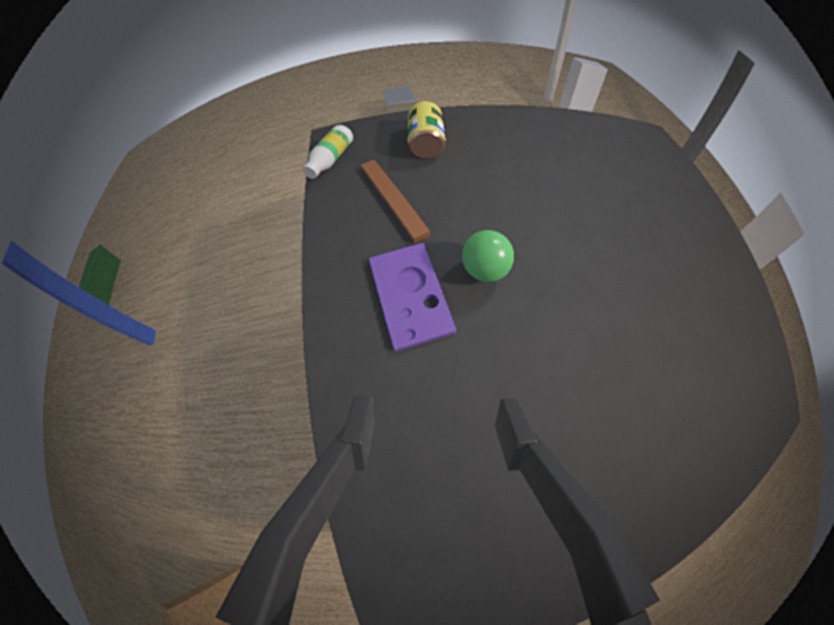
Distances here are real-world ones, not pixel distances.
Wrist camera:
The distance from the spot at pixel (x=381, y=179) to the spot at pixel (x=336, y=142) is 5.0 inches.
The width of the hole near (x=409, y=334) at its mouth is 0.6 inches.
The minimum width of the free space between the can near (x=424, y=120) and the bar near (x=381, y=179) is 2.5 inches.
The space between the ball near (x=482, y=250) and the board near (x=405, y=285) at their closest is 1.6 inches.
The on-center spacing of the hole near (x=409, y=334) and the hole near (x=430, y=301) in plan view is 2.0 inches.
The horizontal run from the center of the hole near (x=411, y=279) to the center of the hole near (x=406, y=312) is 1.9 inches.
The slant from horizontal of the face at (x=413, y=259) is 1 deg.
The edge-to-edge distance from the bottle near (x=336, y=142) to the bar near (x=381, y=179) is 2.2 inches.
